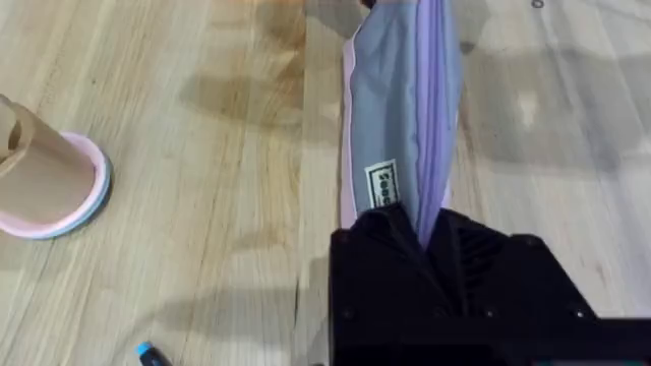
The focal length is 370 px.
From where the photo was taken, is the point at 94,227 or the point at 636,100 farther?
the point at 636,100

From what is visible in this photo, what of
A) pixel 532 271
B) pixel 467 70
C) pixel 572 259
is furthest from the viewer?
pixel 467 70

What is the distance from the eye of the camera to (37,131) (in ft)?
0.70

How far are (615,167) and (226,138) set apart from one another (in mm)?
307

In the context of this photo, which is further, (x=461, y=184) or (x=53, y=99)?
(x=53, y=99)

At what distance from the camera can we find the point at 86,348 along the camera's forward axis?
0.760 feet

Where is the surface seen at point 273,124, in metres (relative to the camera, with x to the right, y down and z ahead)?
(-0.040, -0.050, 0.300)

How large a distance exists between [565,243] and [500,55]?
17.4 centimetres

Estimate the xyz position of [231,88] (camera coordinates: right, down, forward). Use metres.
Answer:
(-0.077, -0.083, 0.313)

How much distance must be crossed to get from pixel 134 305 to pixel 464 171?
0.831ft

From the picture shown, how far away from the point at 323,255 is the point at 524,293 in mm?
161

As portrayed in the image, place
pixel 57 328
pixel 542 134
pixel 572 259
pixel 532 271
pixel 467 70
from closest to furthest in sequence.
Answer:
pixel 532 271
pixel 57 328
pixel 572 259
pixel 542 134
pixel 467 70

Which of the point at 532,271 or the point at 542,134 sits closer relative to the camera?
the point at 532,271

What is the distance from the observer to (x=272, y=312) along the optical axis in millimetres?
242

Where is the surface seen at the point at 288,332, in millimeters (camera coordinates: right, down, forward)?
(-22, 94, 238)

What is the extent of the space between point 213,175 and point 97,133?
0.10 metres

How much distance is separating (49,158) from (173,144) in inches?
3.32

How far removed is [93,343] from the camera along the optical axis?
0.23 meters

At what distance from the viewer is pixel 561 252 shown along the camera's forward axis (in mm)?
262

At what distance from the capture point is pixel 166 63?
323mm

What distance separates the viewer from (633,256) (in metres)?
0.26

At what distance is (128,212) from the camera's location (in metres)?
0.27

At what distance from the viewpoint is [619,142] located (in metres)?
0.30
